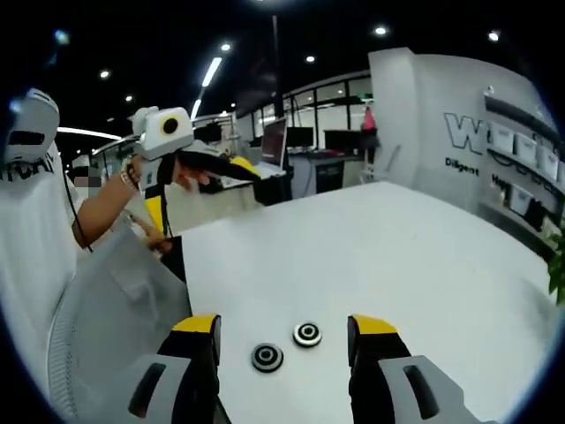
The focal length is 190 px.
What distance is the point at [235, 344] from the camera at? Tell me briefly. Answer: That's 23.3 cm.
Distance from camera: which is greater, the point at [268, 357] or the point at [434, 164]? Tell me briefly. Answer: Looks like the point at [434, 164].
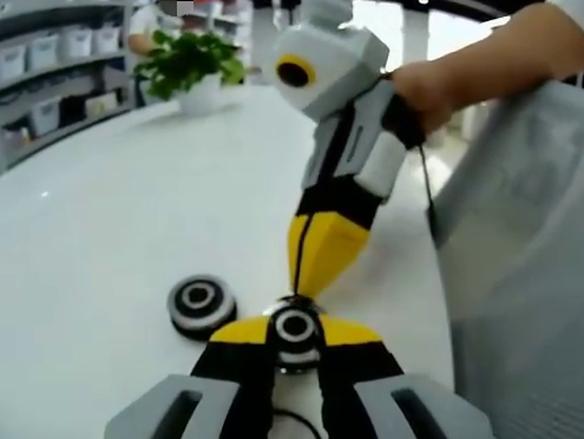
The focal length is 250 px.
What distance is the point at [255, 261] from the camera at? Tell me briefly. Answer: That's 19.2 cm.
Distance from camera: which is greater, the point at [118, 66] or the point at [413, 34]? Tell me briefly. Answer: Looks like the point at [413, 34].
